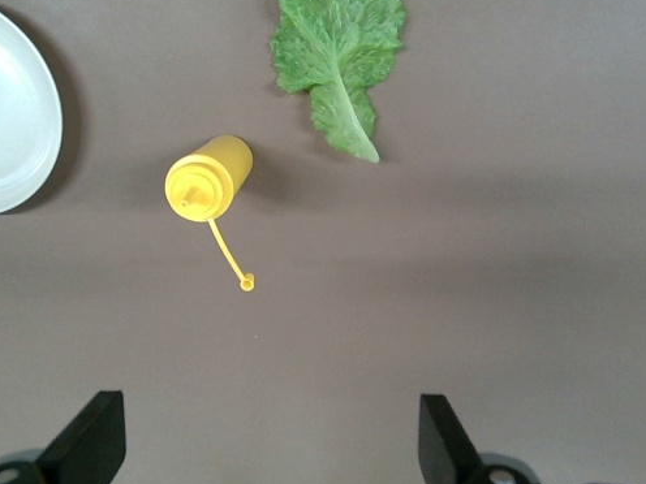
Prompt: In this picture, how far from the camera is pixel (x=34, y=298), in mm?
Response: 520 mm

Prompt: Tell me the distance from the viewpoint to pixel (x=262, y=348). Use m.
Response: 0.544 m

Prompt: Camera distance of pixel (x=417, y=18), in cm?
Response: 44.0 cm

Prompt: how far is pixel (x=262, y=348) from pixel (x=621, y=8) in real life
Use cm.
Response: 47.1 cm

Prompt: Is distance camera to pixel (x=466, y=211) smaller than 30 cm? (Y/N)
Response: N

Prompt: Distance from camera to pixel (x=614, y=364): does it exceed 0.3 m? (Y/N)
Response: Y

